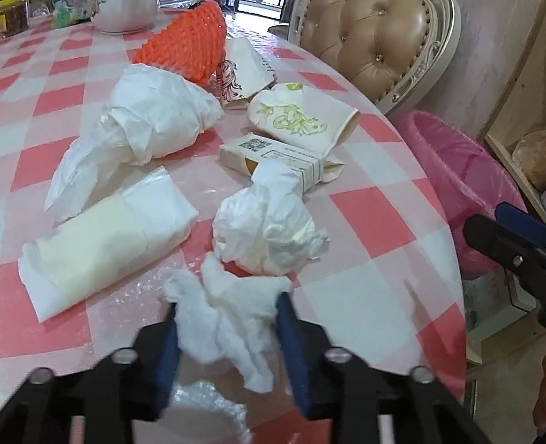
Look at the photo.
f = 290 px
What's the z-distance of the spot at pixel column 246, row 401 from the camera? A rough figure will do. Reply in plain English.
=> The range from the camera to the spot at pixel column 246, row 401 is 0.11 metres.
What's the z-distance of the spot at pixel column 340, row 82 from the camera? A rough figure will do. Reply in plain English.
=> The range from the camera to the spot at pixel column 340, row 82 is 0.39 metres.
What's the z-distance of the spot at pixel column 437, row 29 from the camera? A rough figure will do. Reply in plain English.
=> The range from the camera to the spot at pixel column 437, row 29 is 0.44 metres.
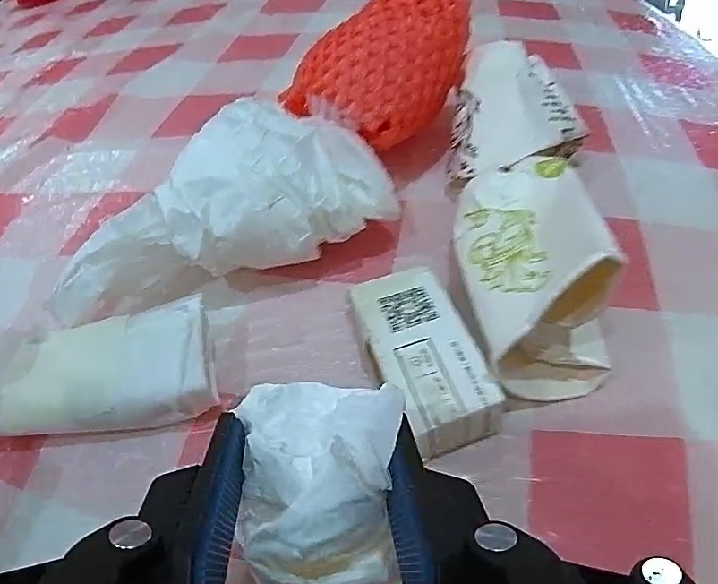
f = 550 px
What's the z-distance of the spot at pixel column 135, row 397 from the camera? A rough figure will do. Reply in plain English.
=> The range from the camera to the spot at pixel column 135, row 397 is 0.16 metres.
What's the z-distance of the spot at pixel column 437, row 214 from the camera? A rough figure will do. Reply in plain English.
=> The range from the camera to the spot at pixel column 437, row 214 is 0.25 metres.
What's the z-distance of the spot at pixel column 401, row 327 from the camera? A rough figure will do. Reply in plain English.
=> The range from the camera to the spot at pixel column 401, row 327 is 0.18 metres.
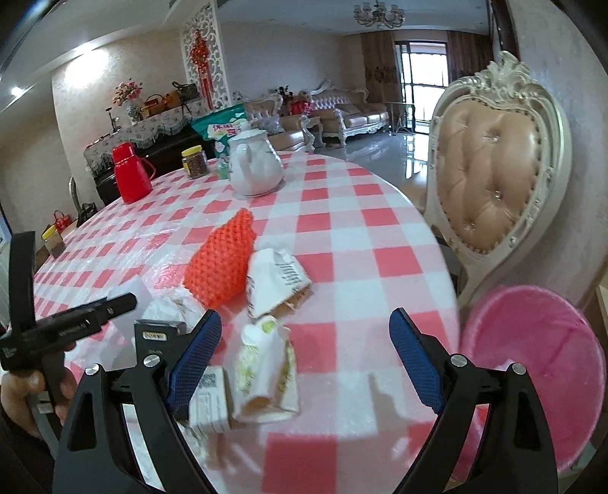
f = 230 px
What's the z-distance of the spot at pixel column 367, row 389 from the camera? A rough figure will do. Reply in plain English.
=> The range from the camera to the spot at pixel column 367, row 389 is 0.17 metres.
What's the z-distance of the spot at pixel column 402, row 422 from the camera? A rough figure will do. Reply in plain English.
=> The range from the camera to the spot at pixel column 402, row 422 is 0.14 metres.
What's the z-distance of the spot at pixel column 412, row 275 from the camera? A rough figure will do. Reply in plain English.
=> The range from the camera to the spot at pixel column 412, row 275 is 0.26 metres.
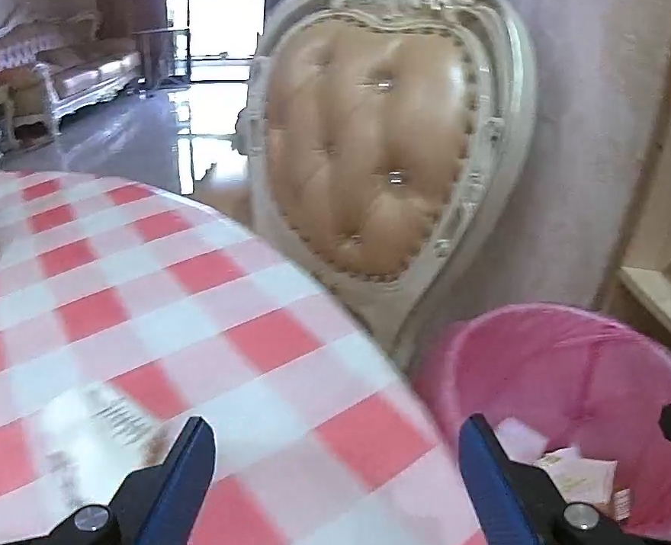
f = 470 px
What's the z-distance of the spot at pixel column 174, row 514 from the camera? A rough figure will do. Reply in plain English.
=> The range from the camera to the spot at pixel column 174, row 514 is 0.08 metres.
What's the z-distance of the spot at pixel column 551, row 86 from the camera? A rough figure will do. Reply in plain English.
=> The range from the camera to the spot at pixel column 551, row 86 is 0.48 metres.
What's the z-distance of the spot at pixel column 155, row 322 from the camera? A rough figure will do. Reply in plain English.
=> The range from the camera to the spot at pixel column 155, row 322 is 0.35 metres.
